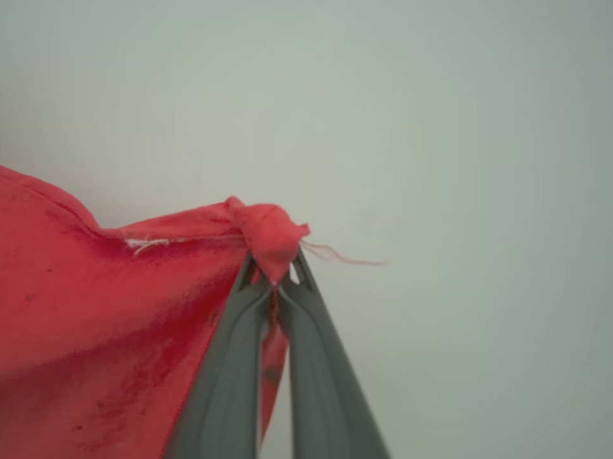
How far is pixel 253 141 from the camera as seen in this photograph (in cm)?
32.5

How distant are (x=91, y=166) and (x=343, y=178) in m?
0.311

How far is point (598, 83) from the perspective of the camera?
30.0 cm

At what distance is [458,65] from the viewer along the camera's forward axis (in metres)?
0.303

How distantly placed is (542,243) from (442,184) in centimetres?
10.6

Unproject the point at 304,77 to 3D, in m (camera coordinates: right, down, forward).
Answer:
(-0.003, -0.155, 0.313)

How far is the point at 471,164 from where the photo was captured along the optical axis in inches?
12.45

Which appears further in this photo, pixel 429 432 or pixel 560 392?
pixel 429 432

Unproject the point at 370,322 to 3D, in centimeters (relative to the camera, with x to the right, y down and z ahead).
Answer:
(6.3, 9.3, 32.2)

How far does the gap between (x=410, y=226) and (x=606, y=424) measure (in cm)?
27.0

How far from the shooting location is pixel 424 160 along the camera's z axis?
0.319 m

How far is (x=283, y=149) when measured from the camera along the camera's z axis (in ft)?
1.061

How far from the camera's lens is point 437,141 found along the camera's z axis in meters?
0.316

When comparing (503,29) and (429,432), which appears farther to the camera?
(429,432)

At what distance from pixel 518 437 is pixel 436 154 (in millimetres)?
289

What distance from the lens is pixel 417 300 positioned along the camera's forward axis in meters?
0.308

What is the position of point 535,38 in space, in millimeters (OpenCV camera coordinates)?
(211, -177, 297)

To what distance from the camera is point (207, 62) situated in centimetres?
31.5

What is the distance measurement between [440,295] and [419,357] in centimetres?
6.9

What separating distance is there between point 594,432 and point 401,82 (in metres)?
0.389
